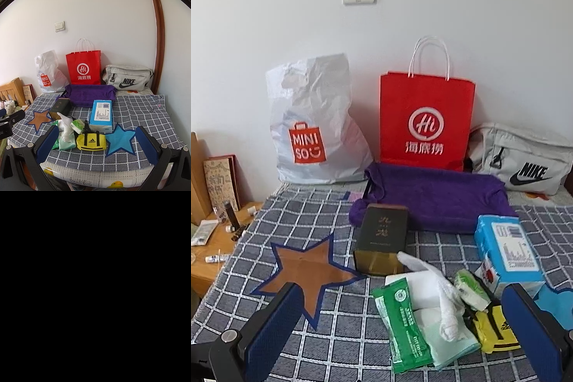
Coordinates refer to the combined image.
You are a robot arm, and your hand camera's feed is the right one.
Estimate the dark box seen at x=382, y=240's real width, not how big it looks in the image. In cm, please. 8.0 cm.
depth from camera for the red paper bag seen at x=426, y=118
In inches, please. 21.5 in.
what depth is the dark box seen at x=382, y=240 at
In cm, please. 36.9 cm.
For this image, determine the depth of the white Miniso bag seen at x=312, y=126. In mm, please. 463 mm.
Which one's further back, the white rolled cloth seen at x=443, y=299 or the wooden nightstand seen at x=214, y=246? The wooden nightstand.
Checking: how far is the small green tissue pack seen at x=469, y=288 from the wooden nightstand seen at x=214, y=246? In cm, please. 77.6 cm.
